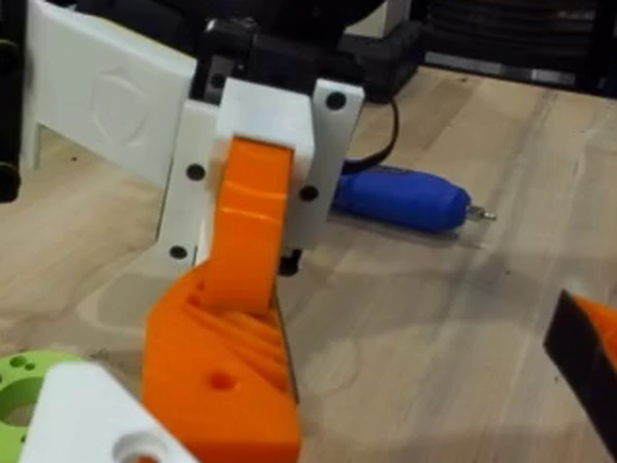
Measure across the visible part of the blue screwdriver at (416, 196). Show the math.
Physical size ≈ 4.4 cm
Opposite edges: (409, 228), (422, 174)
Size in pixels = √((422 − 409)² + (228 − 174)²) = 56 px
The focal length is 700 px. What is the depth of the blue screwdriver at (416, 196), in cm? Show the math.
Distance from the camera = focal length × physical size / size in pixels = 700 × 4.4 / 56 = 55.0 cm
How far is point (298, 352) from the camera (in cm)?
44.3
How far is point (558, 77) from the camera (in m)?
1.368
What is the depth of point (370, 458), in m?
0.374
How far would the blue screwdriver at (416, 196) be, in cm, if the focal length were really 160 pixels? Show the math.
Distance from the camera = focal length × physical size / size in pixels = 160 × 4.4 / 56 = 12.6 cm
